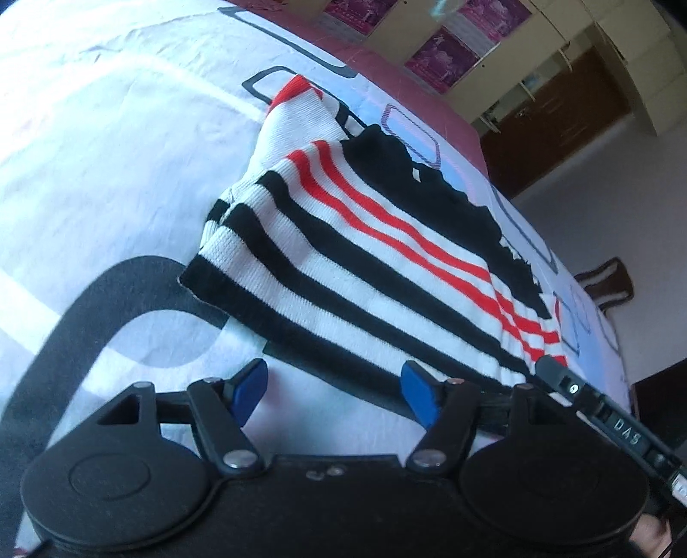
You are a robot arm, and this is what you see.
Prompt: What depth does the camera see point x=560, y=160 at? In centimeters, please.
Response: Its depth is about 256.3 cm.

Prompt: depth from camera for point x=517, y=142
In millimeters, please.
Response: 2577 mm.

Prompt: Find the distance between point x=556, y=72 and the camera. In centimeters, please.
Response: Approximately 184.3 cm.

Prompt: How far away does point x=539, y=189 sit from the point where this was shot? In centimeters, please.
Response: Approximately 285.7 cm.

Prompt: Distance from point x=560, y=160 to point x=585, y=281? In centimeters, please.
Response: Best guess: 151.4 cm.

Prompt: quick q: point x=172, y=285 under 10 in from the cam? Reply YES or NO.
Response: YES

